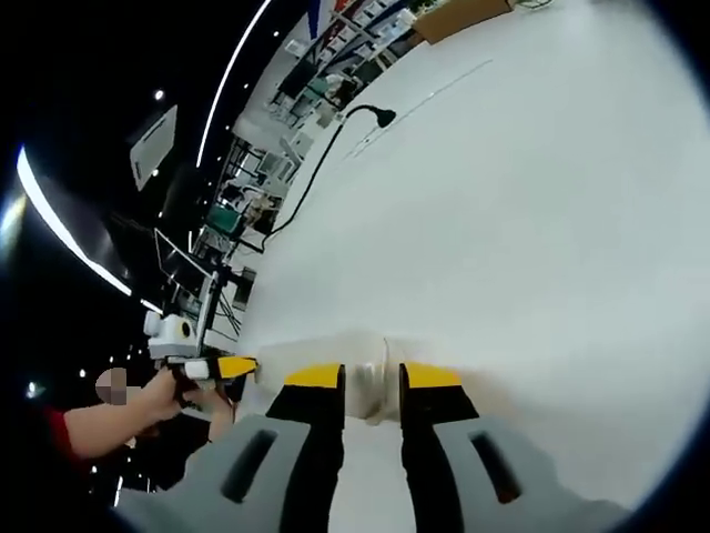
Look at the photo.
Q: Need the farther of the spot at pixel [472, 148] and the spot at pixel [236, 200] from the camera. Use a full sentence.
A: Of the spot at pixel [472, 148] and the spot at pixel [236, 200], the one with the larger depth is the spot at pixel [236, 200].
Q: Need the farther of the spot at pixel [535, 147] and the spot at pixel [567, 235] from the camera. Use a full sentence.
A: Of the spot at pixel [535, 147] and the spot at pixel [567, 235], the one with the larger depth is the spot at pixel [535, 147].
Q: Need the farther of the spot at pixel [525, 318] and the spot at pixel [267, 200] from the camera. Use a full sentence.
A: Of the spot at pixel [525, 318] and the spot at pixel [267, 200], the one with the larger depth is the spot at pixel [267, 200].
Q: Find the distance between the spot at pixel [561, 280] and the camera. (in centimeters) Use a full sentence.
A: The spot at pixel [561, 280] appears at a camera distance of 8.9 centimeters.
